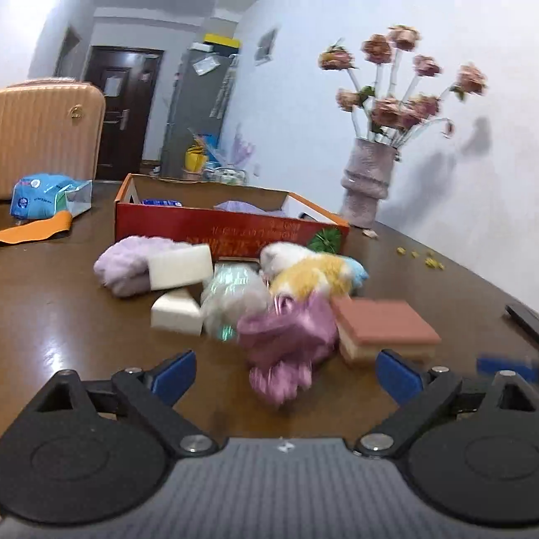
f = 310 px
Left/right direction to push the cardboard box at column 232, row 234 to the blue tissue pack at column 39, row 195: left.
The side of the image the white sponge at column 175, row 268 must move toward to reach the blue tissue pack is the left.
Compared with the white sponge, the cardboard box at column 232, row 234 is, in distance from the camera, farther.
